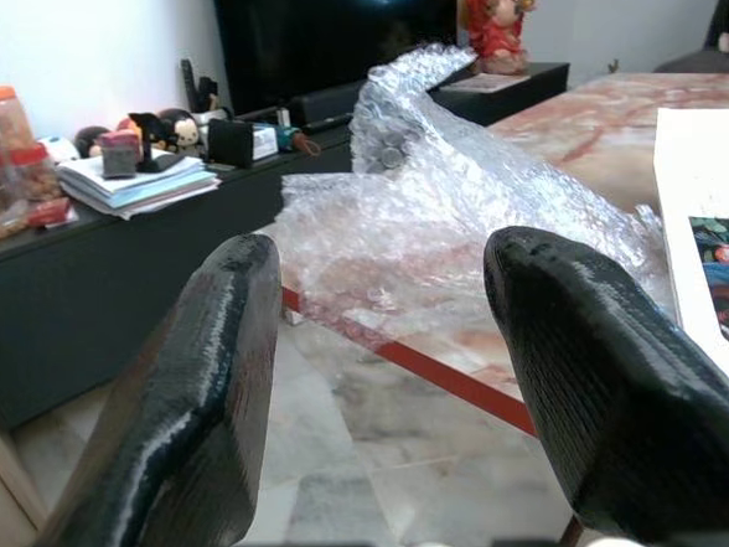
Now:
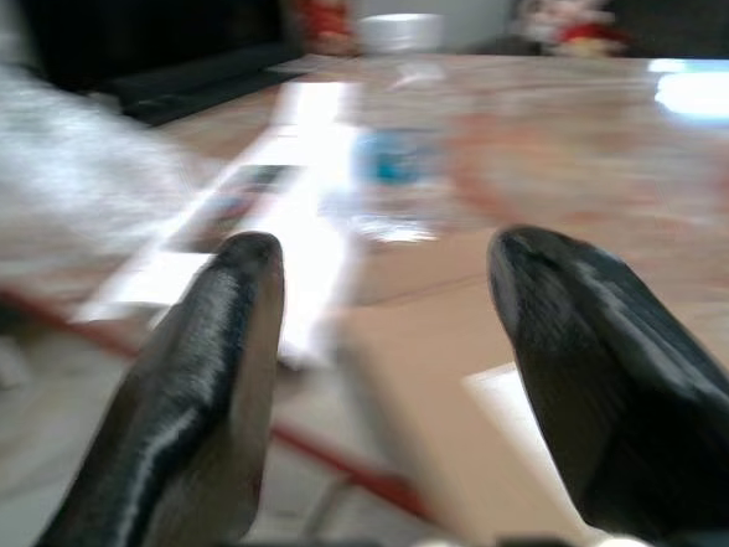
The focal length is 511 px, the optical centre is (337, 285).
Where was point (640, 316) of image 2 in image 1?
on the gripper
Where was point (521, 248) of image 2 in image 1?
on the gripper
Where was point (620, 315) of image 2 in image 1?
on the gripper
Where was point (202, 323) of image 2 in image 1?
on the gripper
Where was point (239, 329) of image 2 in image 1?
on the gripper
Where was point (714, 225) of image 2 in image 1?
out of view
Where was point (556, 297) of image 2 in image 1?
on the gripper
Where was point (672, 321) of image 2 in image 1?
on the gripper
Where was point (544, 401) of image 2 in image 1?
on the gripper
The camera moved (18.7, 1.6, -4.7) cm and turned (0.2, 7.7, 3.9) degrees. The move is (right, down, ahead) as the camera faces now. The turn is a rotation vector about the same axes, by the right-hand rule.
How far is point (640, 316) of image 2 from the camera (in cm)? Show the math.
Same point in image 1: it moves with the camera, so can't triangulate
Estimated depth ≈ 6.2 cm
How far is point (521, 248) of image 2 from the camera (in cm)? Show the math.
Same point in image 1: it moves with the camera, so can't triangulate
Estimated depth ≈ 8.2 cm
